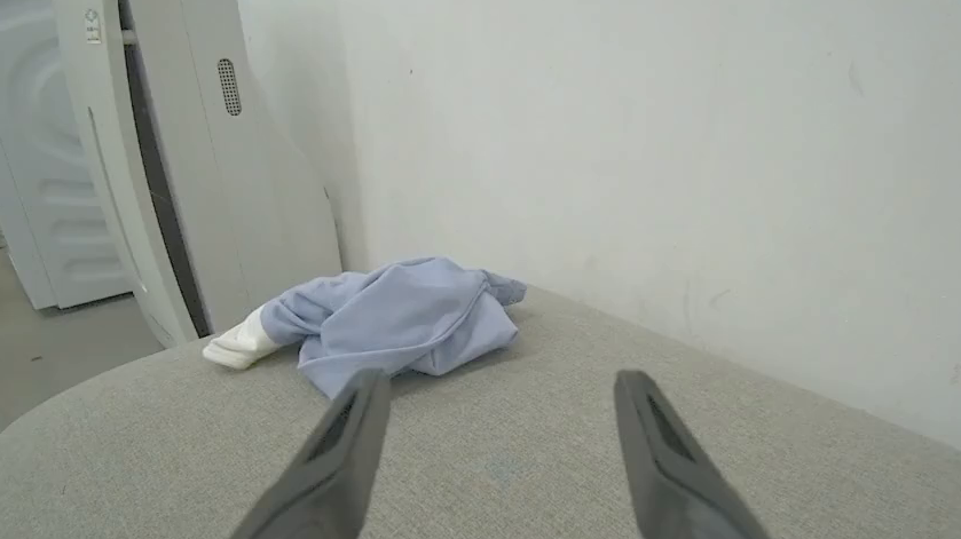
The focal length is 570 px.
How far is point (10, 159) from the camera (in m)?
1.238
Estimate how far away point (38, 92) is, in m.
1.224
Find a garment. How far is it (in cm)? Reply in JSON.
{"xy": [409, 317], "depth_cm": 41.4}
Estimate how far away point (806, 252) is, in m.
0.549
